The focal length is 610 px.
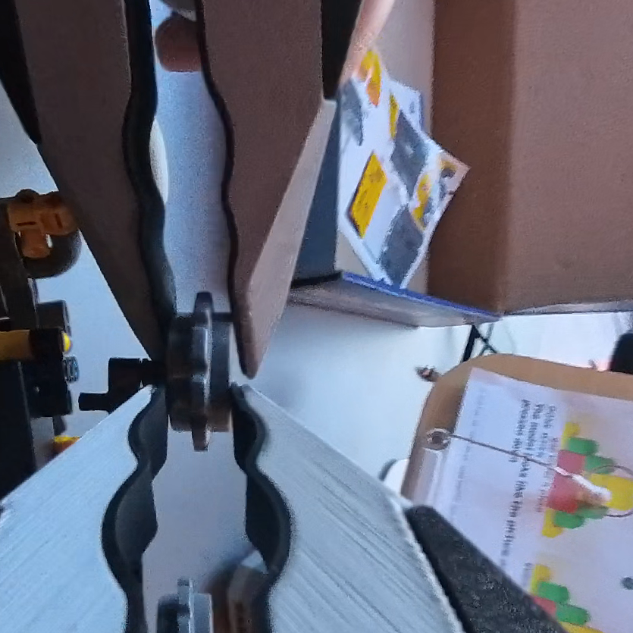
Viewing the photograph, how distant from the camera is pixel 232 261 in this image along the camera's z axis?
15.2 cm

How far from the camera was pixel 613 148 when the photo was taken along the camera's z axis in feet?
1.678

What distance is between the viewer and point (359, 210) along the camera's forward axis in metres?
0.439

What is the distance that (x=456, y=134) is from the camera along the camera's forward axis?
1.755 feet

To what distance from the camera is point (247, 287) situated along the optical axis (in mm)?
149
